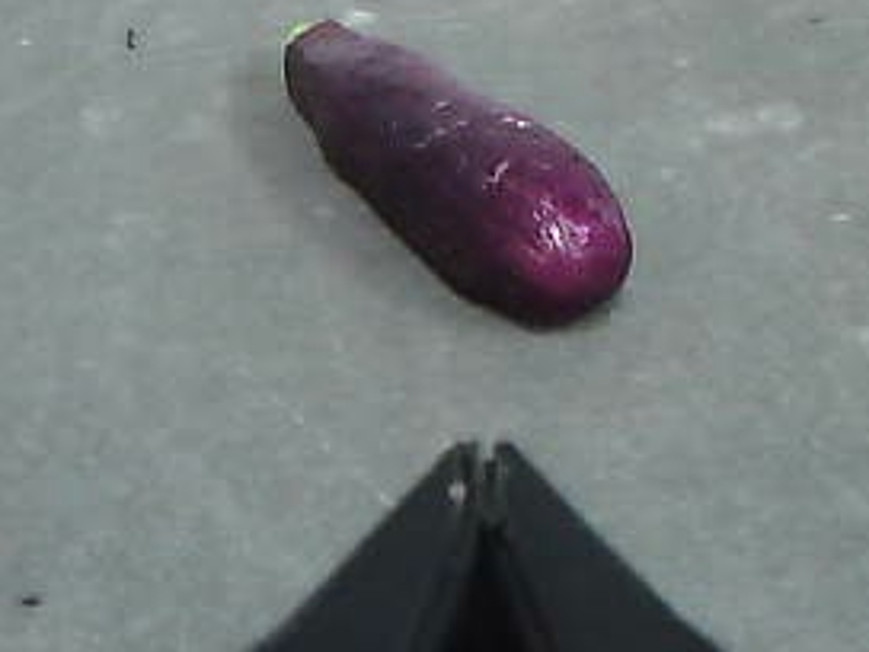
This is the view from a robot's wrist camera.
[INFO] true width of the purple eggplant: 4.2 cm.
